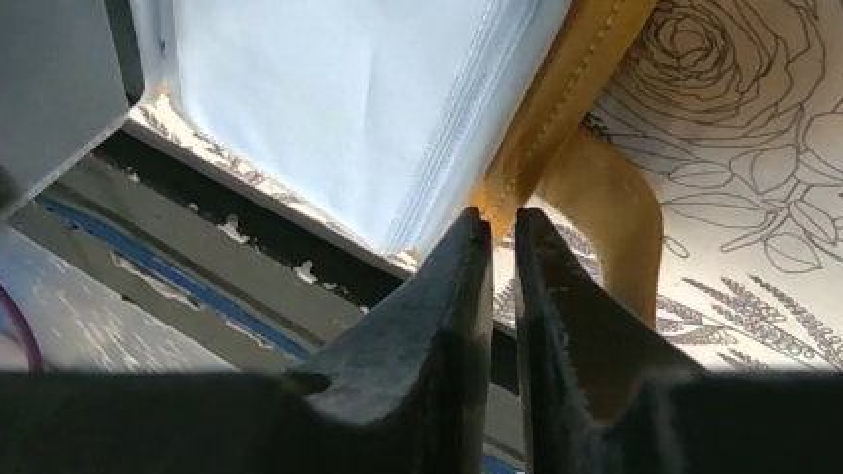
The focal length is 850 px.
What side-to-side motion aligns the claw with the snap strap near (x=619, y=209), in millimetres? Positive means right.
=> +18
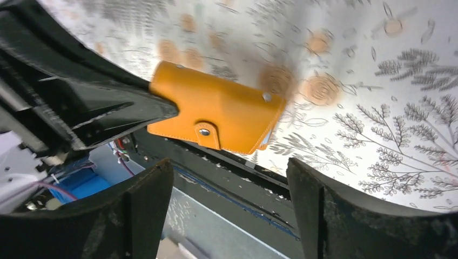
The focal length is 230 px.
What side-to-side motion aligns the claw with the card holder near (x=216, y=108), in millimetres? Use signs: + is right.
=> -11
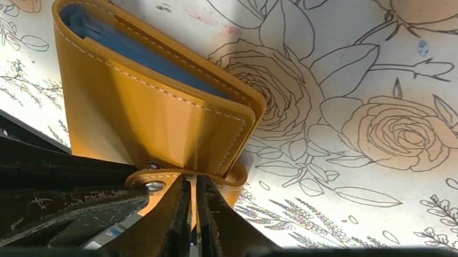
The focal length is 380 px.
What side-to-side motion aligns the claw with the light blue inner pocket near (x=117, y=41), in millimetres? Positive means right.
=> -25
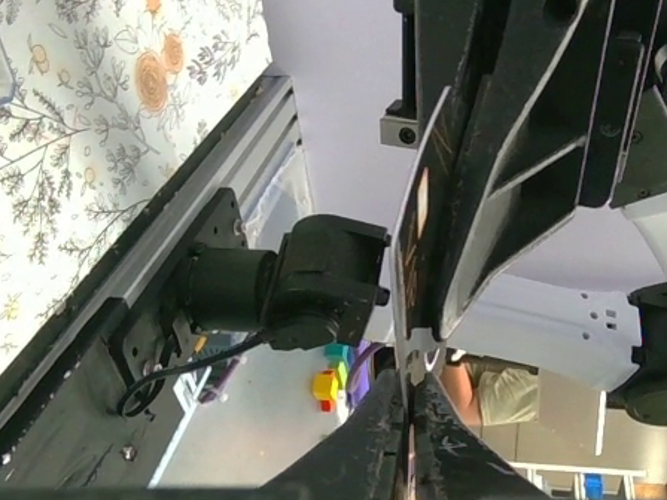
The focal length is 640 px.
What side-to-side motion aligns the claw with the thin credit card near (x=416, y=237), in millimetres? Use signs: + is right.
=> +2
